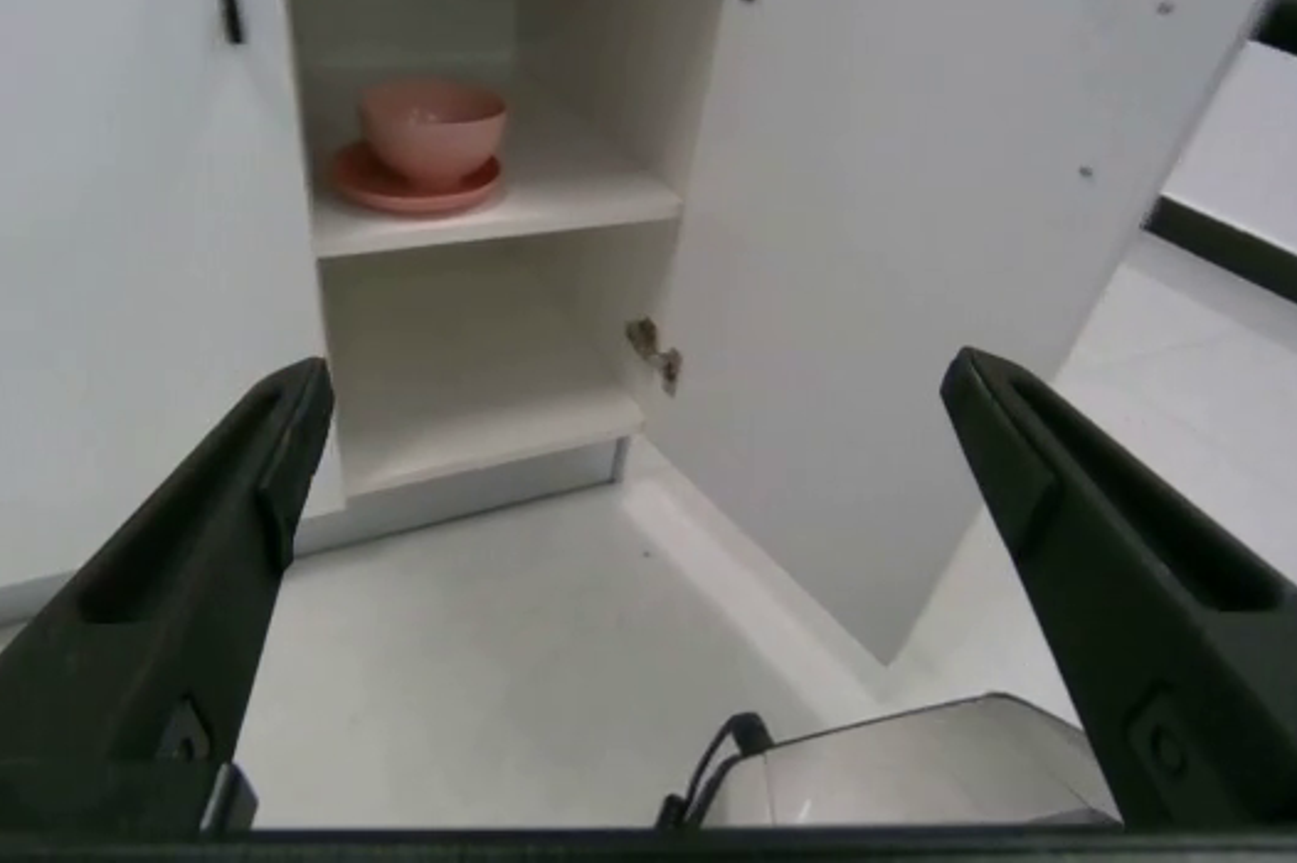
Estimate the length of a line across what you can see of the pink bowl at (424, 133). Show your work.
Real size ≈ 12.8 cm
Endpoints: (363, 133), (501, 133)
Size in pixels = 501 - 363 = 138 px
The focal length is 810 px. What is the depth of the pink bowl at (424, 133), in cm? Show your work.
Depth = focal length · real size / size in pixels = 810 · 12.8 / 138 = 75.1 cm
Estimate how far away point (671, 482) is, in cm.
107.4
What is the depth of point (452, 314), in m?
1.081
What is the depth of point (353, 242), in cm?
70.1
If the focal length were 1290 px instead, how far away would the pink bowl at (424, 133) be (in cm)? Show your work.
Depth = focal length · real size / size in pixels = 1290 · 12.8 / 138 = 119.7 cm
